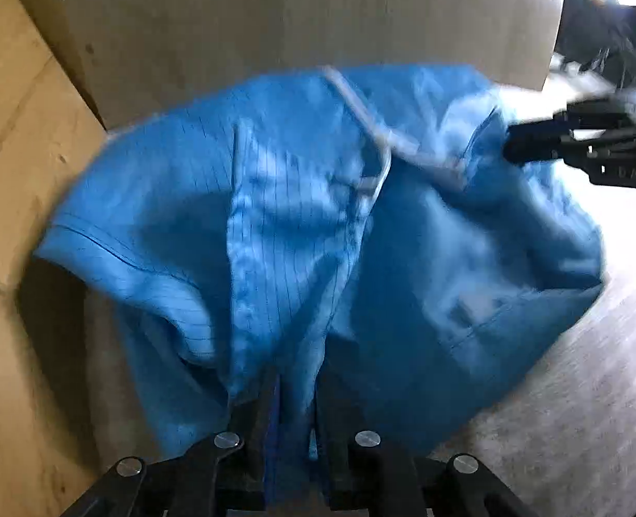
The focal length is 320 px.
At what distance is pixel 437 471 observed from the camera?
0.059 metres

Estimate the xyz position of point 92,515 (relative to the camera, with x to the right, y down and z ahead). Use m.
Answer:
(-0.045, 0.050, 0.036)

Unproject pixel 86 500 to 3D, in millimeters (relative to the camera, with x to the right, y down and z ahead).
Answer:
(-48, 49, 38)

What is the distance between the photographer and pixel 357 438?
0.066 meters

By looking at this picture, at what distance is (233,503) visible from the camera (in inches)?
2.13

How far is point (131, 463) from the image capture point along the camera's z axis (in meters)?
0.053

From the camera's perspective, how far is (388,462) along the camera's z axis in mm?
57

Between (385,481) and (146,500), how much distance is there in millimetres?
52

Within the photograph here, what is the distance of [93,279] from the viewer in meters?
0.108

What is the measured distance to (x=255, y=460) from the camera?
0.061 metres

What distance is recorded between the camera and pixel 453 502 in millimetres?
49

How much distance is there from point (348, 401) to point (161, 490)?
0.057m

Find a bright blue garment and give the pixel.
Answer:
[301,233]
